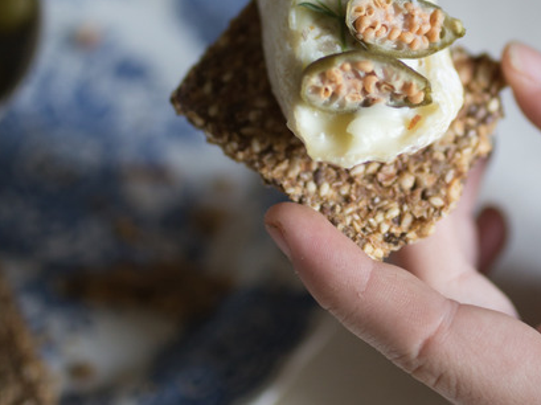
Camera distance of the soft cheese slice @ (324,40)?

244 mm

